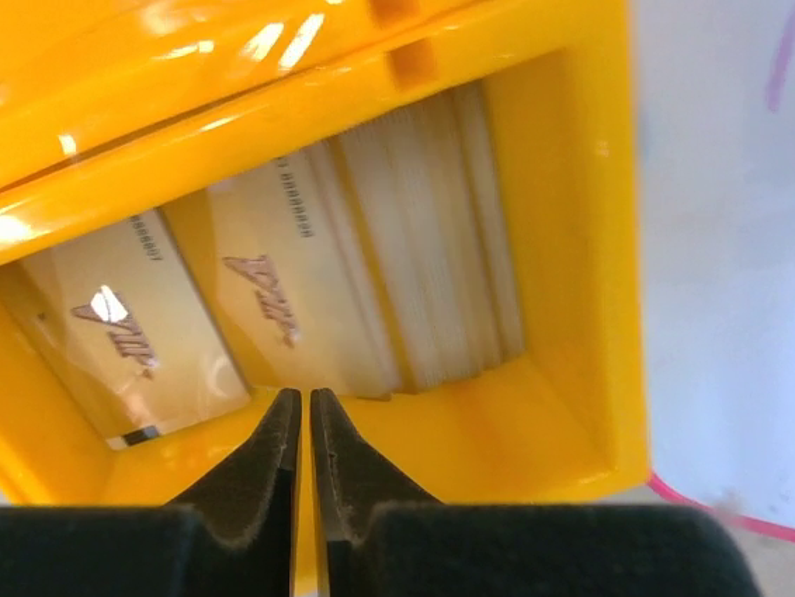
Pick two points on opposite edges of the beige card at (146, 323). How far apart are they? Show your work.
Real size ≈ 5.4 cm
Edges: (54, 370), (199, 297)
Size in the image = √((199 − 54)² + (370 − 297)²) = 162 px
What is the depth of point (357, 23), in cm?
8.7
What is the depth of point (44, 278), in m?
0.179
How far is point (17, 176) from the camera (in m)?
0.093
